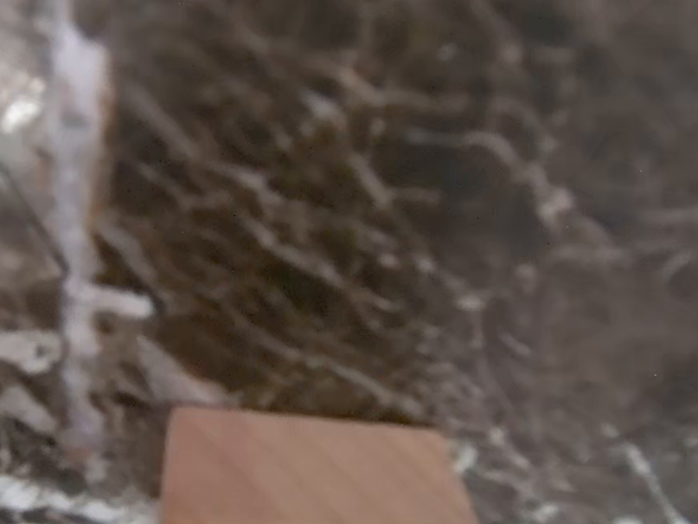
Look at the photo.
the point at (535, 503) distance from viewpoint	3.0 in
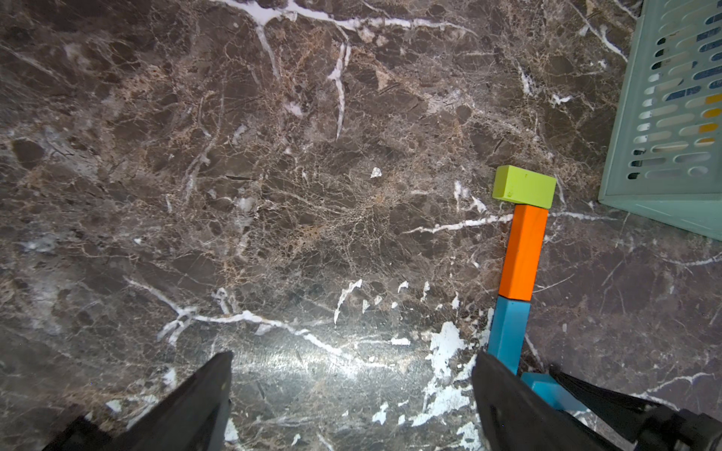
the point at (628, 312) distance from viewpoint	12.7 in
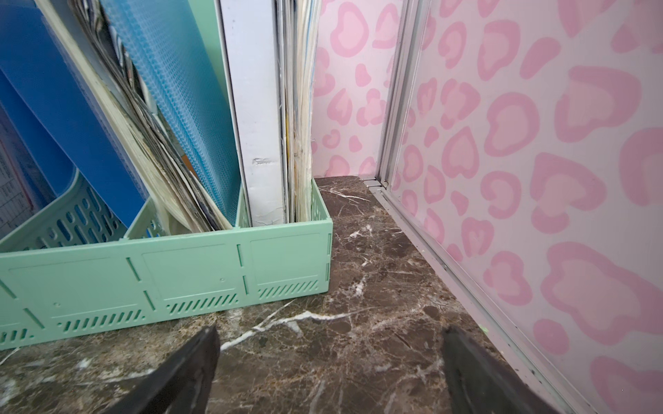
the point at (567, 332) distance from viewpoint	9.7 in
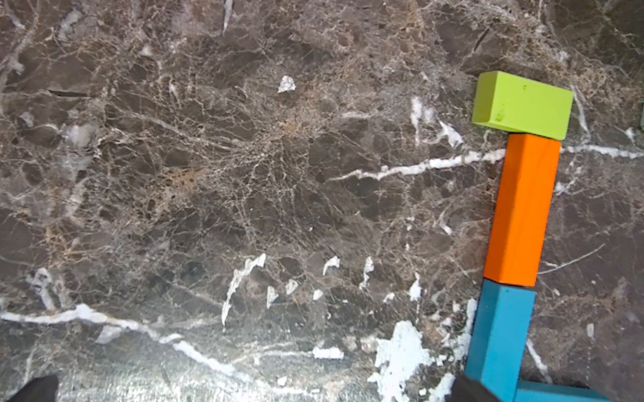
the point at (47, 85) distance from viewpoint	6.8 in
